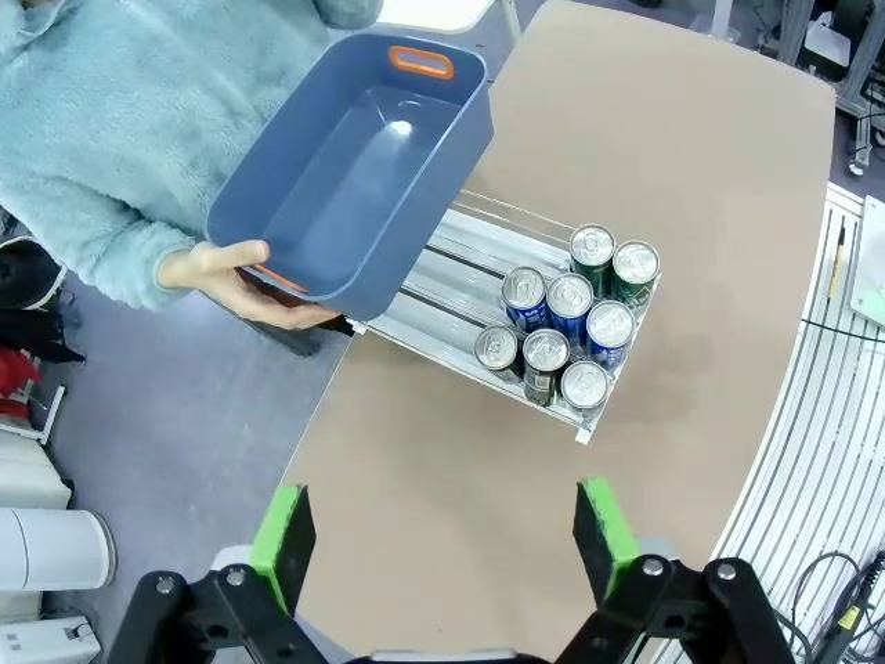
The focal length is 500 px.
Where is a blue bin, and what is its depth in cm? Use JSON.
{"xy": [349, 180], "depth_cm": 54.0}
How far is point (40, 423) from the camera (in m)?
2.174
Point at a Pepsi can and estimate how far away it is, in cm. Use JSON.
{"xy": [523, 289], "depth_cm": 54.8}
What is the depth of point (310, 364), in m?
1.788
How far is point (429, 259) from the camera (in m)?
0.743
